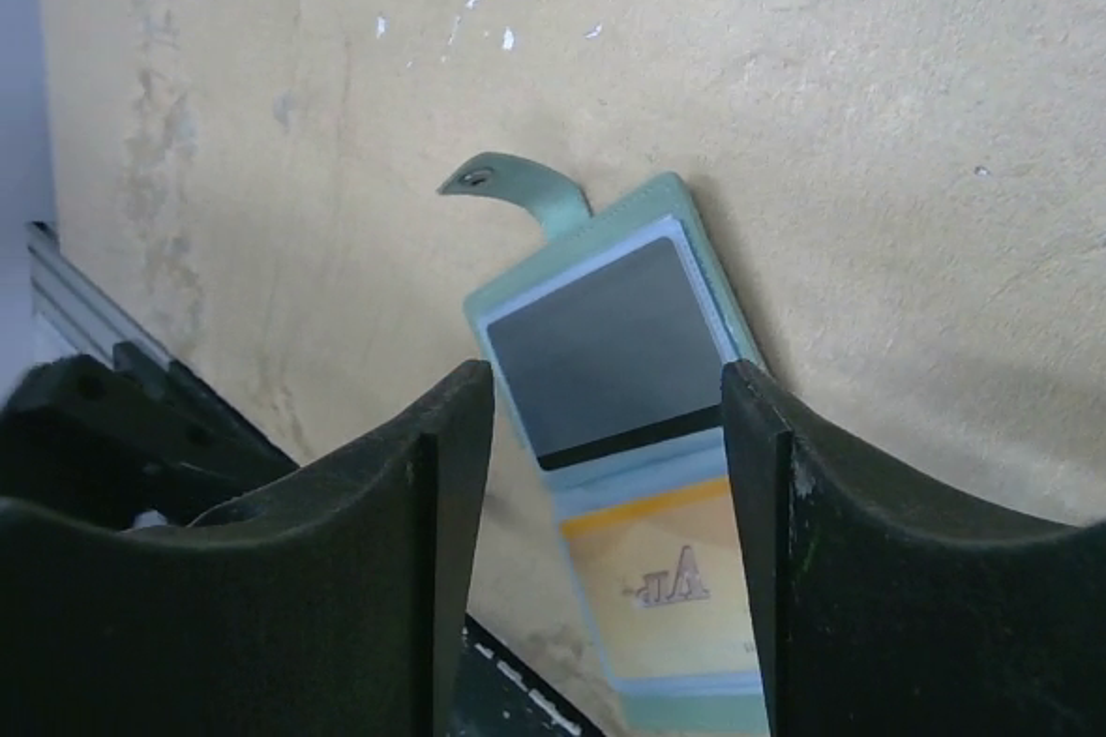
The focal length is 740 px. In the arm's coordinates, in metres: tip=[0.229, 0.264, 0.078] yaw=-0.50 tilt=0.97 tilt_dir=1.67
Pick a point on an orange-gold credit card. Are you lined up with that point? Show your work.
Orange-gold credit card: at (657, 559)
Where the gripper would land if lowered vertically: (753, 330)
Offset right in the picture: about -0.030 m
Offset up in the picture: about -0.073 m
Picture right, in the arm's axes = (cos(yaw), sin(yaw)) = (cos(-0.50), sin(-0.50)) = (0.878, -0.479)
Picture up, in the arm's axes = (-sin(yaw), cos(yaw)) = (0.479, 0.878)
Move = offset right * picture right + offset up * picture up = -0.030 * (0.878, -0.479) + (-0.073) * (0.479, 0.878) = (-0.061, -0.050) m
Goal = tip + move = (0.229, 0.264) + (-0.061, -0.050) = (0.168, 0.214) m
Length of the move = sqrt((-0.061)^2 + (-0.050)^2) = 0.079 m
Lined up (within 0.02 m)? 0.079 >= 0.02, so no
